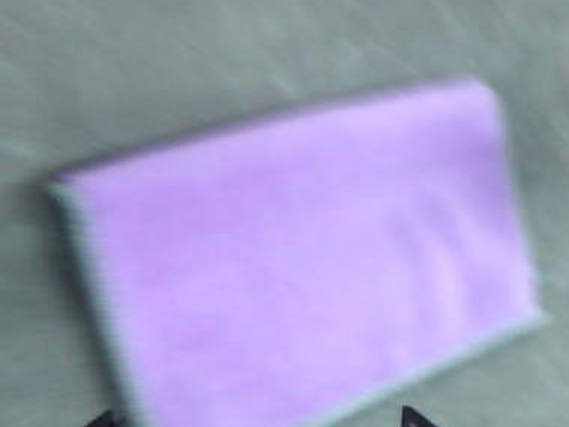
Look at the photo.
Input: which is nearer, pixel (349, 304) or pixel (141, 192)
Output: Pixel (141, 192).
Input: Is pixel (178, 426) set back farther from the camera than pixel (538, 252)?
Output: No.
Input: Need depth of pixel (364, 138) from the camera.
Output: Roughly 0.32 metres.
